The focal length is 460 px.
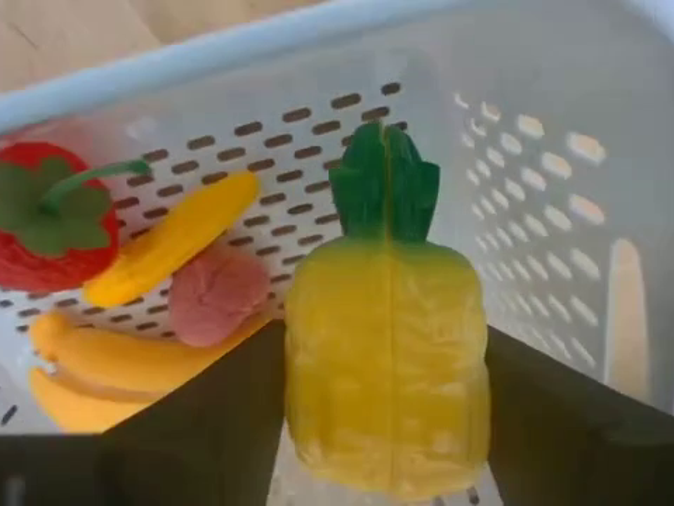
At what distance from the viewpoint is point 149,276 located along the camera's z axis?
132 mm

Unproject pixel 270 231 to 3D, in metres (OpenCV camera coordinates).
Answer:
(-0.021, -0.007, 0.144)

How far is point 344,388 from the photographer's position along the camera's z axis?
84 mm

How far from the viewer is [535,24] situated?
12.4 centimetres

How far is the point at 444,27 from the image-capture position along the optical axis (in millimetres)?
123

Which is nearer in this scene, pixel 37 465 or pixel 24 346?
pixel 37 465

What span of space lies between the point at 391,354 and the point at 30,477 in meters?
0.059

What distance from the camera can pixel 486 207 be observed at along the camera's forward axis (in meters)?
0.148

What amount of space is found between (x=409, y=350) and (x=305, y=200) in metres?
0.070

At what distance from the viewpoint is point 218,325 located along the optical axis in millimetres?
140

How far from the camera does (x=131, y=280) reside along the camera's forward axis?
0.131 meters

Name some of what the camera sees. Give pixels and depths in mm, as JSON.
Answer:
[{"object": "banana", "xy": [101, 373], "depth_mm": 143}, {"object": "red strawberry", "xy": [24, 218], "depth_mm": 109}, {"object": "yellow toy pineapple", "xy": [381, 350], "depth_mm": 83}]

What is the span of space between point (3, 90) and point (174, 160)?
0.049 metres

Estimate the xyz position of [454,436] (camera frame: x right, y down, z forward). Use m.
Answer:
(0.021, 0.034, 0.083)

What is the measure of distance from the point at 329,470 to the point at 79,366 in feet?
0.326

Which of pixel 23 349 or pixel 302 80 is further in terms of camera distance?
pixel 23 349

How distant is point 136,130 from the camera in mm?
130

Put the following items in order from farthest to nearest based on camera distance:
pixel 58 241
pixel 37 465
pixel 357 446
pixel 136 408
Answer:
pixel 136 408, pixel 58 241, pixel 357 446, pixel 37 465
